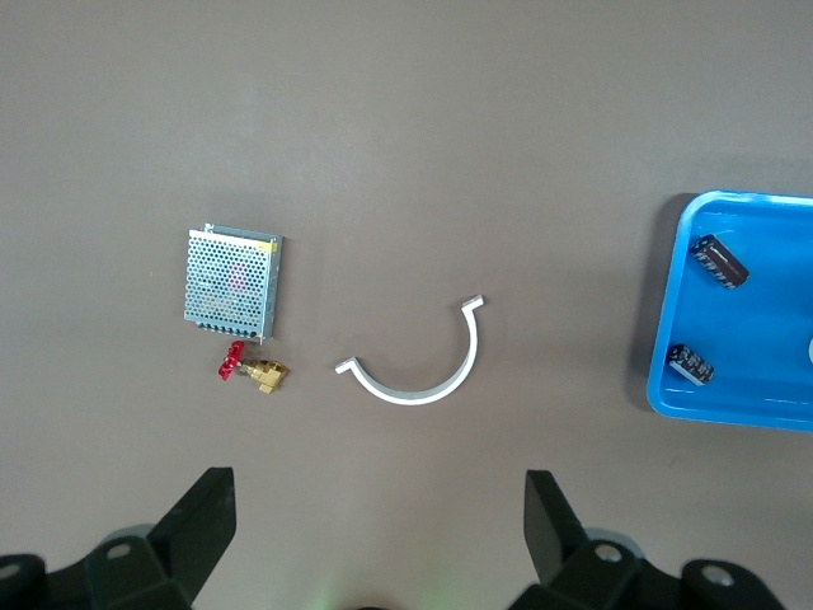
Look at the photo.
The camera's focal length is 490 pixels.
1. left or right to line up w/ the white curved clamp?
Right.
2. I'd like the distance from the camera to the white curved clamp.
610 mm.
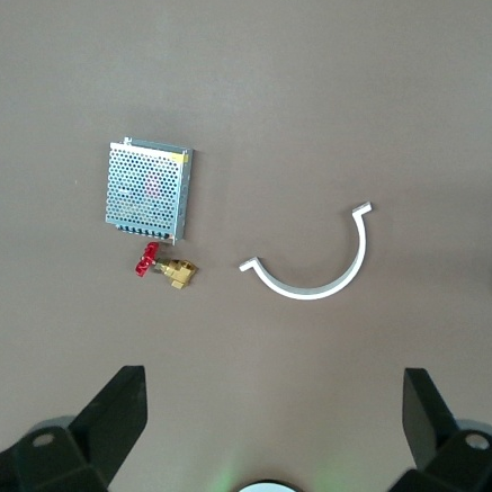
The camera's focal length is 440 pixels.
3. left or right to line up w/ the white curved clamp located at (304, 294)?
Right.
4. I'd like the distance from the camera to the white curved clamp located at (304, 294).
612 mm.
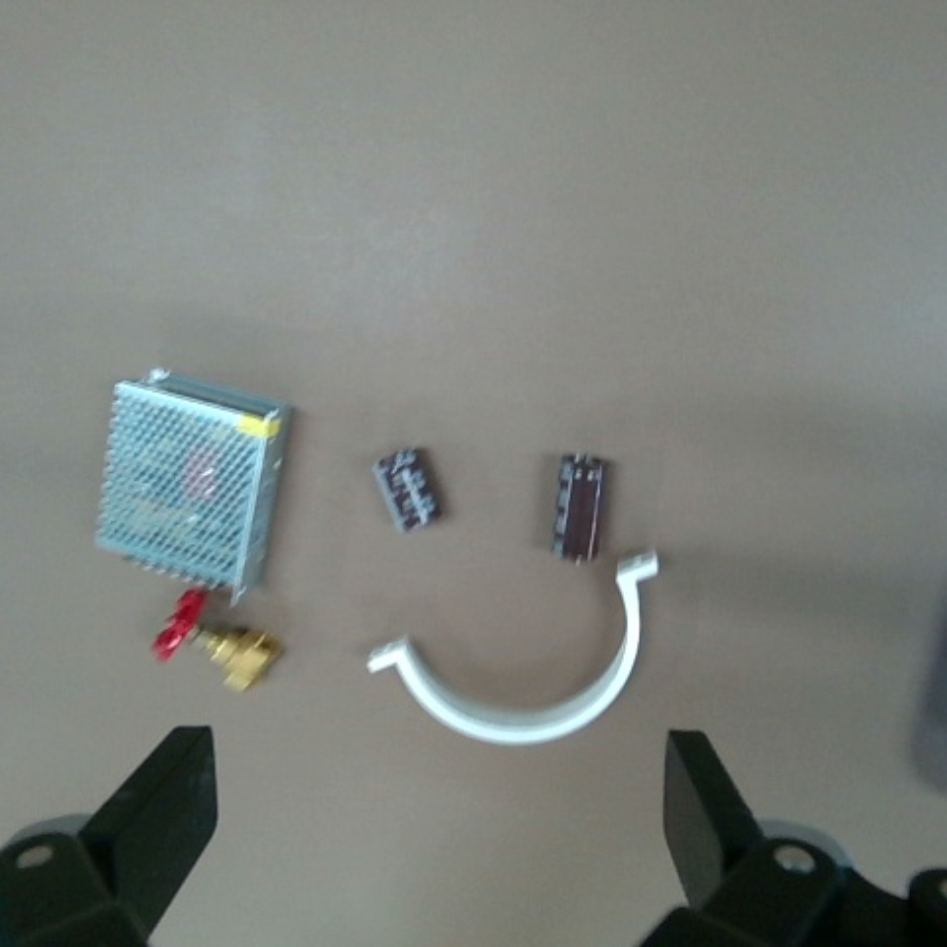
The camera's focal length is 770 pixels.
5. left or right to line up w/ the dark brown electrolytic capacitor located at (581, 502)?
Right.
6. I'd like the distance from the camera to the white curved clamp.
512 mm.
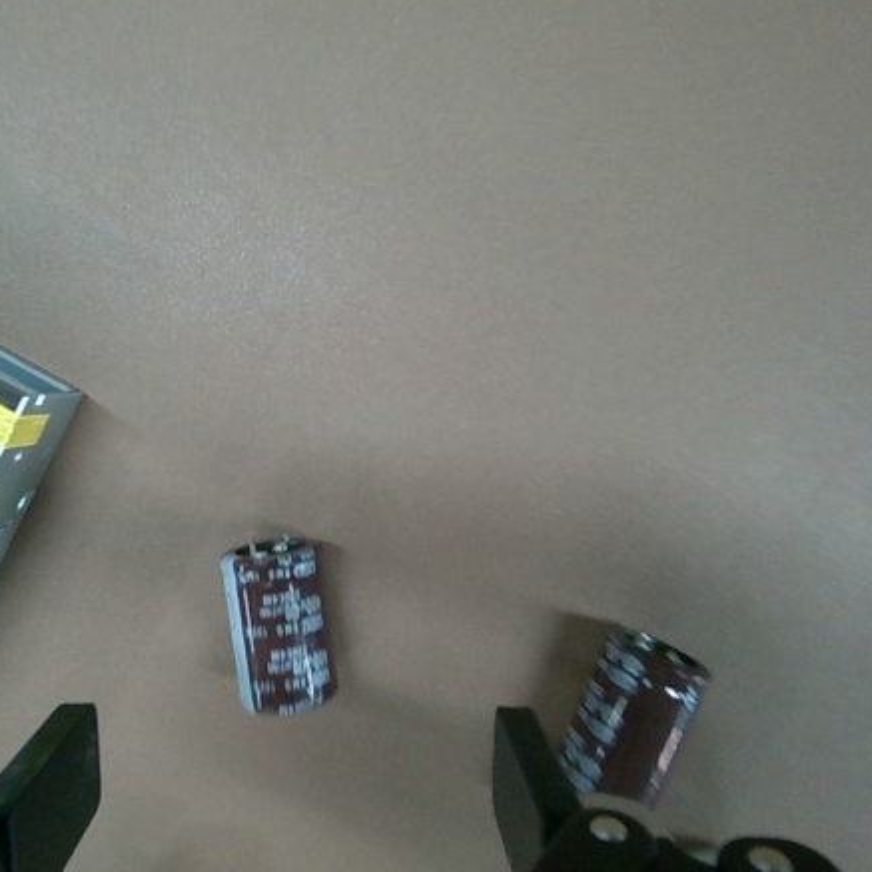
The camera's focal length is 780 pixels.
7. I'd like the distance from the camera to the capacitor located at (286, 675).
226 mm.
